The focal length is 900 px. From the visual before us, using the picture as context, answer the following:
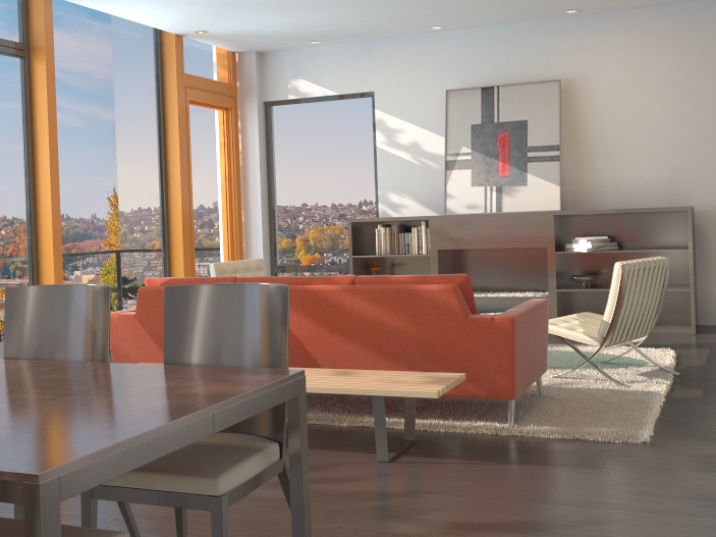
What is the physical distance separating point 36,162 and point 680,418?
5.44m

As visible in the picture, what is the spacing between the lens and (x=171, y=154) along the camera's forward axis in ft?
30.7

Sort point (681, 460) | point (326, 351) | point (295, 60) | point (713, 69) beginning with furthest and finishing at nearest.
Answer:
point (295, 60) → point (713, 69) → point (326, 351) → point (681, 460)

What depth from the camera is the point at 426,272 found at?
9745 millimetres

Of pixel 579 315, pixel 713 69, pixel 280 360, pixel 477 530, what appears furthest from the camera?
pixel 713 69

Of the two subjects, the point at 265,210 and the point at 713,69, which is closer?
the point at 713,69

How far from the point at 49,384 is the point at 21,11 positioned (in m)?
5.70

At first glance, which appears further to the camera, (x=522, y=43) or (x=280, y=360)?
(x=522, y=43)

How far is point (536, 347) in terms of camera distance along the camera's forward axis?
526cm

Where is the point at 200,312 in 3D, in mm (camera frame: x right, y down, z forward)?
(-543, 150, 3111)

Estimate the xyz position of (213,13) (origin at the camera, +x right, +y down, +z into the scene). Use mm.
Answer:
(-1365, -2403, 8410)

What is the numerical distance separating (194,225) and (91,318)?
21.4ft

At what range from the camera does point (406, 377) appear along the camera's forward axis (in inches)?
182

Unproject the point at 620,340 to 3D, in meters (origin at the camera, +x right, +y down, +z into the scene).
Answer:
(1.75, 0.48, 6.04)

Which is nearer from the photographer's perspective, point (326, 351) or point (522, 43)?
point (326, 351)

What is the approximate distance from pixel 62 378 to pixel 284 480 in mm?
767

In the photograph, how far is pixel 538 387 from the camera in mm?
5565

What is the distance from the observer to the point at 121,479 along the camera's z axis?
2631 mm

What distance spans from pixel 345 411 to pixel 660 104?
5.26 meters

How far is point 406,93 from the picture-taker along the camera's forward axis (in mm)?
9854

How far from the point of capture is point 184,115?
9.43 m

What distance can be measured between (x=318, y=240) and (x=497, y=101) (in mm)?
2635

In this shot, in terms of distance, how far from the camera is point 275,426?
2.94 m
